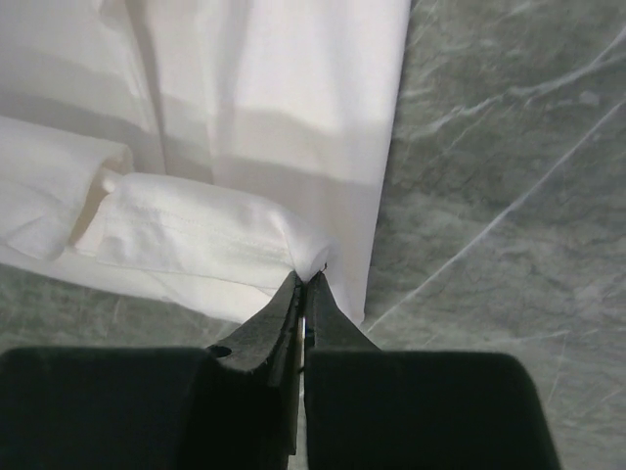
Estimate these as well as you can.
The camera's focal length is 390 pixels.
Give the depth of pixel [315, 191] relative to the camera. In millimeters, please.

~205 mm

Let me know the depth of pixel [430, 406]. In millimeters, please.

~31 mm

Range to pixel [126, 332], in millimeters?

~304 mm

